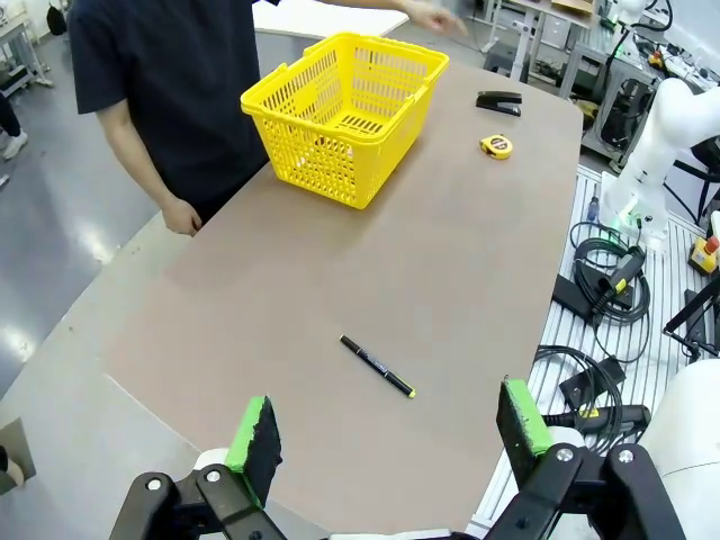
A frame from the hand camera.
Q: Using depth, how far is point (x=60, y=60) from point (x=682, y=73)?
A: 576.6 cm
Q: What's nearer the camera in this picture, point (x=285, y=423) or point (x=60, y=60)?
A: point (x=285, y=423)
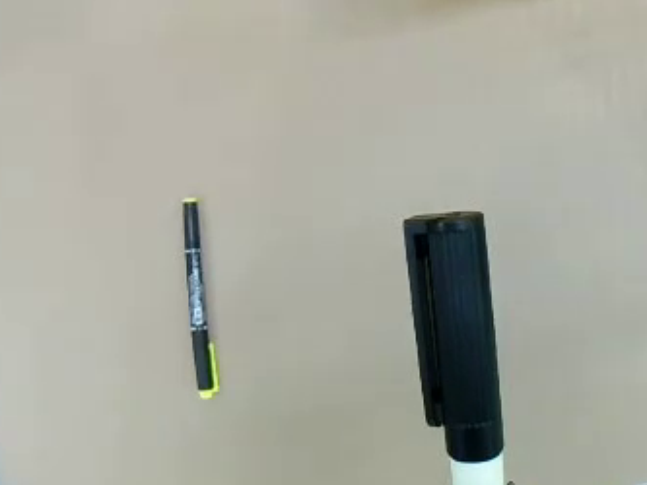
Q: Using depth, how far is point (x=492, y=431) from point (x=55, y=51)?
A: 47.4 cm
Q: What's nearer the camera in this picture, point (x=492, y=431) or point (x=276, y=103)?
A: point (x=492, y=431)
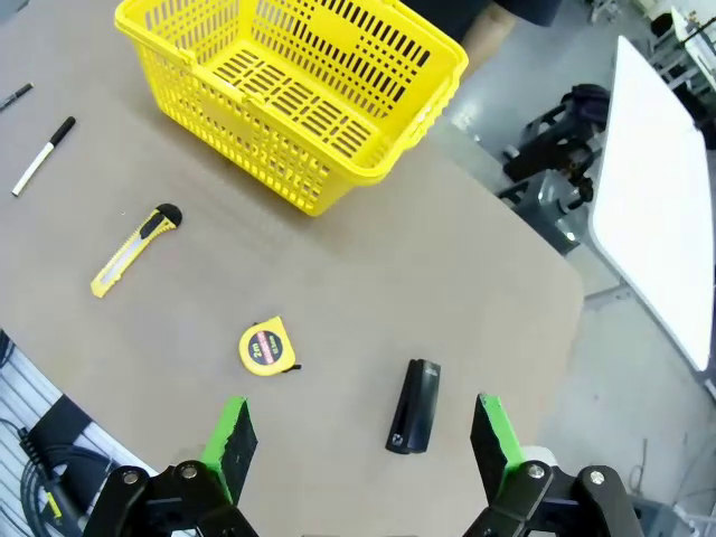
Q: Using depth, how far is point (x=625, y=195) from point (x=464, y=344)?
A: 53.2 cm
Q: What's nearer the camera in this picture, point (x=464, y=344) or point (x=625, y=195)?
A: point (x=464, y=344)
